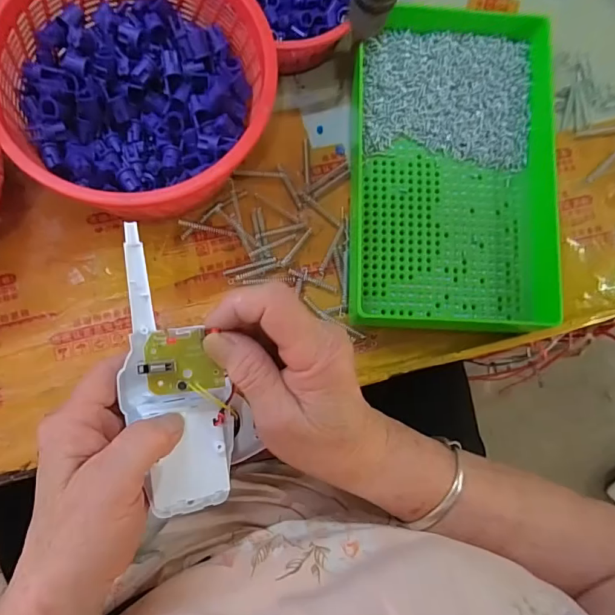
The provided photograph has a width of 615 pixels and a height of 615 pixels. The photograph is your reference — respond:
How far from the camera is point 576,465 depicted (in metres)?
1.13

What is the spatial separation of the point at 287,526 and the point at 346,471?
0.06 meters

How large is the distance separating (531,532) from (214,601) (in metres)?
0.20

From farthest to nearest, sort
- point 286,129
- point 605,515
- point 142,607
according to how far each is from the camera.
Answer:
point 286,129
point 605,515
point 142,607

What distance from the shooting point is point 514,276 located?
0.38 metres

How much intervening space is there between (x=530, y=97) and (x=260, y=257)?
24.9 centimetres

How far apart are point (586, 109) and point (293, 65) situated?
250 millimetres

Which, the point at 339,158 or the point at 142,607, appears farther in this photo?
the point at 339,158

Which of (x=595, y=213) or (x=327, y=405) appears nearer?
(x=327, y=405)

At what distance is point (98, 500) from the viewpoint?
0.614 feet

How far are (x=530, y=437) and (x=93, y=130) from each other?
3.754 feet

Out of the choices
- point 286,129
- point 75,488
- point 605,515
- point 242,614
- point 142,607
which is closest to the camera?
point 75,488

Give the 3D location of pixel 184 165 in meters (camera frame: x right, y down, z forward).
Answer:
(-0.090, -0.097, 0.331)

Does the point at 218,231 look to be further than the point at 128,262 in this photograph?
Yes

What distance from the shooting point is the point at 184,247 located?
0.35 m

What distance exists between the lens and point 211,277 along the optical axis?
1.147ft

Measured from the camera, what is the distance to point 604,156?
0.43 metres

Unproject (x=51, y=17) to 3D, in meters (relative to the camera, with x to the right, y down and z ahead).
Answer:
(-0.178, -0.194, 0.326)

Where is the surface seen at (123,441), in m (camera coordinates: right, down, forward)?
(-0.091, 0.066, 0.205)

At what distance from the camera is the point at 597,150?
0.43 metres

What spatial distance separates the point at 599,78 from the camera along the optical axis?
0.45 m

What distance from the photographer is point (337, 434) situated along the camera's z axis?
0.23 metres

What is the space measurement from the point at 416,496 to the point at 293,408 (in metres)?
0.10
